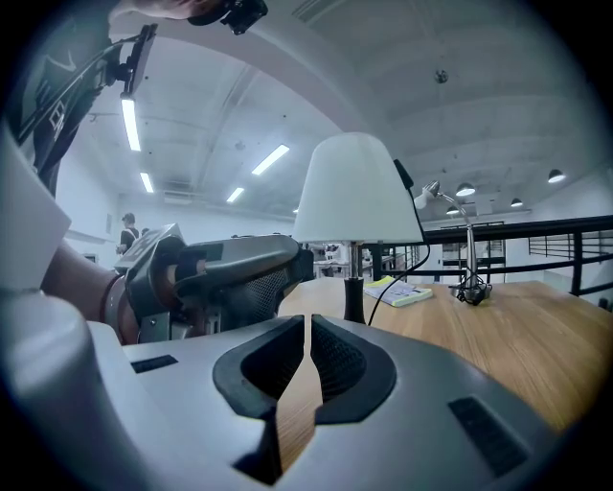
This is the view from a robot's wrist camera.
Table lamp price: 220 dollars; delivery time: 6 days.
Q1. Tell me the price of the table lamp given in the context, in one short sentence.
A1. The table lamp costs 220 dollars.

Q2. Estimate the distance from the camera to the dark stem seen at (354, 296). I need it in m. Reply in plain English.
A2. Close to 0.23 m.

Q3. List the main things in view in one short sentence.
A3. In view are a lamp with a white shade, a metal desk lamp, a yellow and white item, a wooden table, a black railing, ceiling lights, a person in the background and robot grippers.

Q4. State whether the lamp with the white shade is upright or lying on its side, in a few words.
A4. It is upright.

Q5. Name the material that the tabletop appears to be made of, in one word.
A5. Wood

